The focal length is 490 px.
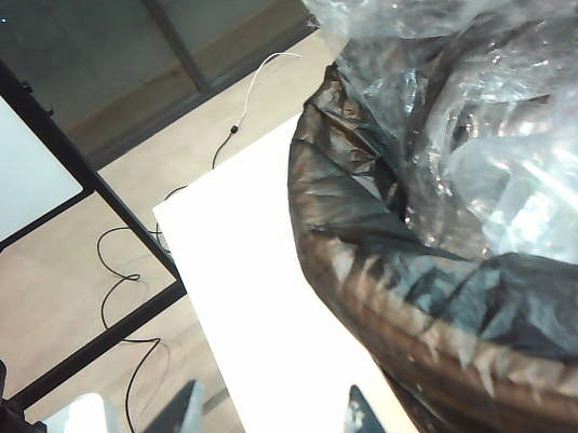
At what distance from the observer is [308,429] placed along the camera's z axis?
394 millimetres

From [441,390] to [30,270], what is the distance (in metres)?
2.41

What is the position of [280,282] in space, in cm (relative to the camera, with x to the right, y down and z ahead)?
(-0.9, 6.8, 51.3)

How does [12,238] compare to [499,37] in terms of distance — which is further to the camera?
[12,238]

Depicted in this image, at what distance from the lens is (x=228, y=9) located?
2647mm

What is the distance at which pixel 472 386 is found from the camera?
4.30 inches

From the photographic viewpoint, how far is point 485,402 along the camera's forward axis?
0.11m

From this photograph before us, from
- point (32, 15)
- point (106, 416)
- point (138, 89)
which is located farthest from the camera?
point (138, 89)

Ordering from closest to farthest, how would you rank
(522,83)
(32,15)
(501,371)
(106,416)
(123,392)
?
(501,371)
(522,83)
(106,416)
(123,392)
(32,15)

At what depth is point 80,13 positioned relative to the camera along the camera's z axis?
2.40 metres

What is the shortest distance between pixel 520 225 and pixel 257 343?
0.35m

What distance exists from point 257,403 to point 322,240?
1.037 feet

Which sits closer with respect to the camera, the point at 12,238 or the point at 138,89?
the point at 12,238

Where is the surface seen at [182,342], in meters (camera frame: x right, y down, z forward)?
(-0.341, 0.404, 1.612)

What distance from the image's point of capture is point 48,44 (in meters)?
2.41

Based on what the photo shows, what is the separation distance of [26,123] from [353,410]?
3.217 feet

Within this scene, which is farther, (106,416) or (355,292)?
(106,416)

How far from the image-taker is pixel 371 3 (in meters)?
0.14

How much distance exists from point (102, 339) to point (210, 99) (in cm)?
182.0

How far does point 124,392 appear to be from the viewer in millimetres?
1579

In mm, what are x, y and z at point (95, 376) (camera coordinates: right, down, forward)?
(-635, 526, 1681)

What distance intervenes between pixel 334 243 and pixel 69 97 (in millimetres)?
2739

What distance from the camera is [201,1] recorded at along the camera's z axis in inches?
101.46
